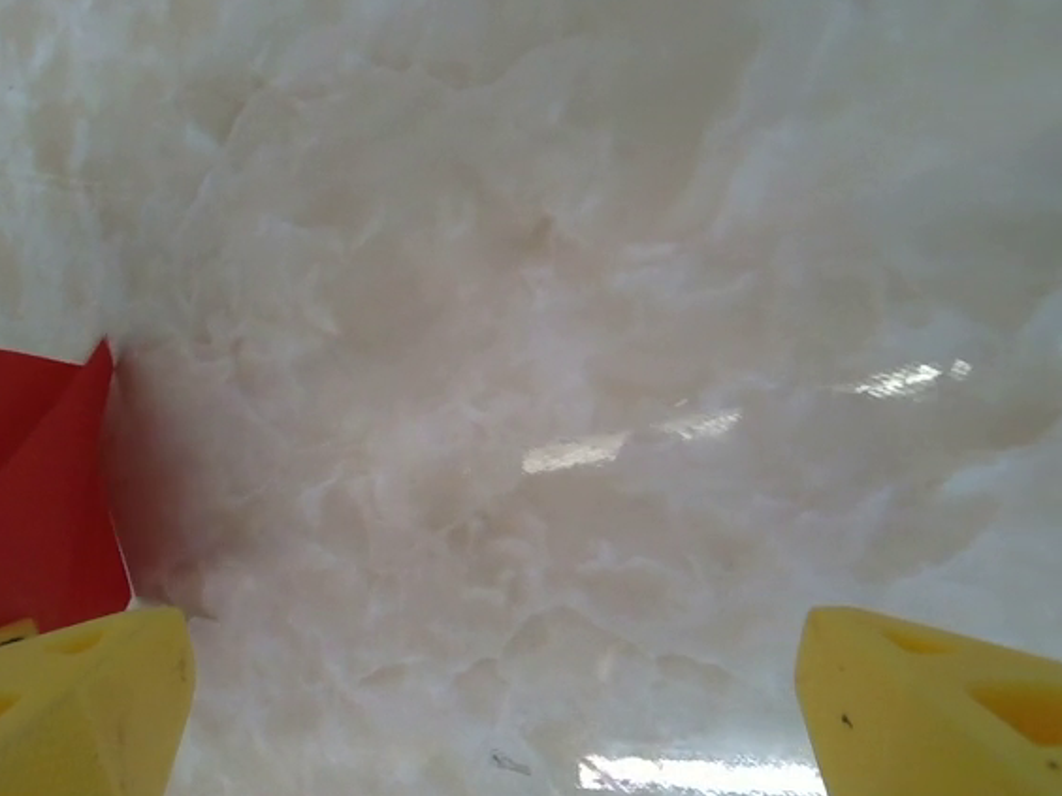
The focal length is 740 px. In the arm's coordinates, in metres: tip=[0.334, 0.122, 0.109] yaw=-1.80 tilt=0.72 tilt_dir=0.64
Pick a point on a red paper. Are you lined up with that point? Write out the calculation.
Red paper: pixel (36, 557)
Spot straight below the gripper: (728, 508)
Gap right in the picture ≈ -0.225 m
Gap up in the picture ≈ -0.034 m
Picture right, in the arm's axes = (cos(yaw), sin(yaw)) = (cos(-1.80), sin(-1.80)) = (-0.227, -0.974)
Picture up, in the arm's axes = (-sin(yaw), cos(yaw)) = (0.974, -0.227)
Move = gap right · picture right + gap up · picture up = -0.225 · (-0.227, -0.974) + (-0.034) · (0.974, -0.227) = (0.018, 0.227) m
Goal = tip + move = (0.334, 0.122) + (0.018, 0.227) = (0.352, 0.349) m
Length of the move = √(0.018² + 0.227²) = 0.228 m
Lined up (within 0.02 m)? 0.228 ≥ 0.02, so no
